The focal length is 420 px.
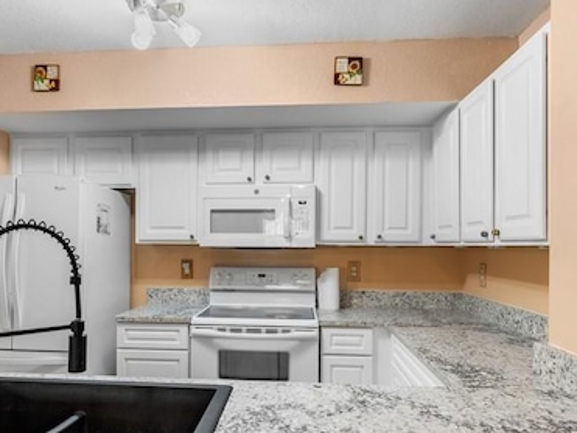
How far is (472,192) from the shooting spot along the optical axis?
86.1 inches

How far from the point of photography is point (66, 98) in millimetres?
2529

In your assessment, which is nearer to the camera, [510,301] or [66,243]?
[66,243]

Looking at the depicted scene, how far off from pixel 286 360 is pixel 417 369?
87cm

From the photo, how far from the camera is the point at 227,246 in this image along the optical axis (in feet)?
9.39

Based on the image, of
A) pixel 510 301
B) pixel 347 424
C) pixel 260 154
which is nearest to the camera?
pixel 347 424

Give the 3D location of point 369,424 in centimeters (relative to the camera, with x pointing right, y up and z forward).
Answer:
(18, -47, 95)

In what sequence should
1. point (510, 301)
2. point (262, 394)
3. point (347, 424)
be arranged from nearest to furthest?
point (347, 424) < point (262, 394) < point (510, 301)

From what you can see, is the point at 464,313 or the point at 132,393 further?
the point at 464,313

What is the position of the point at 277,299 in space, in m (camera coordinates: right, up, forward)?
(-0.09, -0.62, 3.10)

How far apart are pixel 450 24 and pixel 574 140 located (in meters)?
1.43

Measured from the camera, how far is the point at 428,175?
2.91 m

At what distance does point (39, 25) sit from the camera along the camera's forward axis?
2.25 metres

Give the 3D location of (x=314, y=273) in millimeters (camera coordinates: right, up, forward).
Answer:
(181, -426, 3123)

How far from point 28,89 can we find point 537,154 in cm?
271

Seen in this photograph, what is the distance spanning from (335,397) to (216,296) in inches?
82.8

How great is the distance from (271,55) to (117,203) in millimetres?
1453

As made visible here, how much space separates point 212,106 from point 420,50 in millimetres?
1235

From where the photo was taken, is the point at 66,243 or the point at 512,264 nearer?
the point at 66,243

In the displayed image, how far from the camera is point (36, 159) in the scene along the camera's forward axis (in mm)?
2965

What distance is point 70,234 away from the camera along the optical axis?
7.83 feet

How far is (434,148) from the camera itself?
9.31 feet

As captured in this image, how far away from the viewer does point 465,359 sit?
5.68 ft
